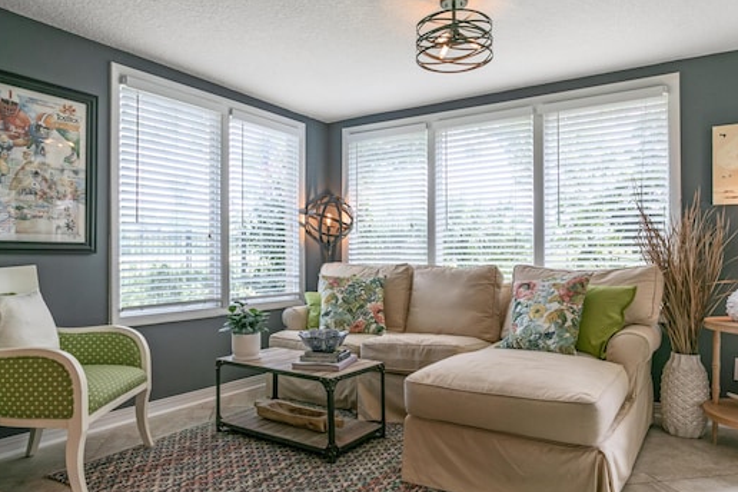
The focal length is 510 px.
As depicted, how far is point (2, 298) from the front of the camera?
2.49 metres

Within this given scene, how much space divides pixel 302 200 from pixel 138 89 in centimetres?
179

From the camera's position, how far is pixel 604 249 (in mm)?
3711

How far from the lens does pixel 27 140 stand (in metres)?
2.90

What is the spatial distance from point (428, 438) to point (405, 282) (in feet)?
5.85

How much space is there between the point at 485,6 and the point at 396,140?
208cm

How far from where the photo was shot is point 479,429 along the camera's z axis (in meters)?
2.21

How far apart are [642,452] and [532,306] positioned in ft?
3.23

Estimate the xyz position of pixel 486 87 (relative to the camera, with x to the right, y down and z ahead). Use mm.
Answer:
(957, -1278, 4110)

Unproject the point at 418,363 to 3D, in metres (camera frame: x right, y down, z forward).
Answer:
(0.31, 0.75, 3.19)

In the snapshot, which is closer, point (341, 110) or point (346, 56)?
point (346, 56)

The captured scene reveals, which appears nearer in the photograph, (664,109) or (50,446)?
(50,446)

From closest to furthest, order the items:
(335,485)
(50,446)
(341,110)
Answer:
(335,485) → (50,446) → (341,110)

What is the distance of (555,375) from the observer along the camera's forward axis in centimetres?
221

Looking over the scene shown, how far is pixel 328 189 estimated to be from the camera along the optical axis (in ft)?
16.9

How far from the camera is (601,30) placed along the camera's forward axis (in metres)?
3.03

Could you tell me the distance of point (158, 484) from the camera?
7.80 feet

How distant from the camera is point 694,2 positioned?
8.81 feet

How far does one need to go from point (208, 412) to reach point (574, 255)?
2902mm

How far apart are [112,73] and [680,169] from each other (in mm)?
3857

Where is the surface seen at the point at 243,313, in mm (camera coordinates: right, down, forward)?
(-748, 408, 3028)

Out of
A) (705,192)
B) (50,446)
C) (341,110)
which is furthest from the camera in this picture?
(341,110)

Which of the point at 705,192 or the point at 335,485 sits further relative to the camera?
the point at 705,192
